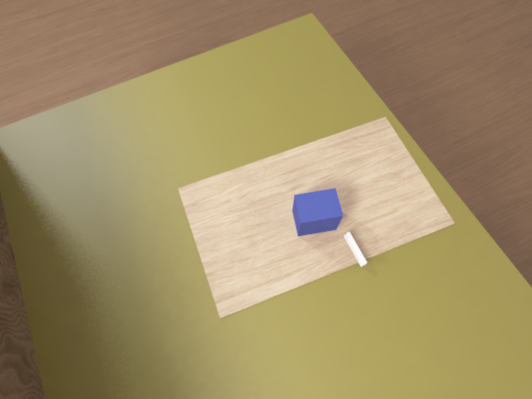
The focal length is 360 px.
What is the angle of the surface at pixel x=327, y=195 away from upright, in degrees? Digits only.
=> 90
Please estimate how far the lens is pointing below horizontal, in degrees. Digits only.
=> 66
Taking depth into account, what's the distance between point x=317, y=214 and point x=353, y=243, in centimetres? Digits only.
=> 10.2
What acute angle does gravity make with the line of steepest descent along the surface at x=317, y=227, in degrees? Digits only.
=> 0
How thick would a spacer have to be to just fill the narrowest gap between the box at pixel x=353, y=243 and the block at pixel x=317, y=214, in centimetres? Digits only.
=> 2.0
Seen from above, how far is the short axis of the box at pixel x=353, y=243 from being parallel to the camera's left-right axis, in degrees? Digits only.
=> 23
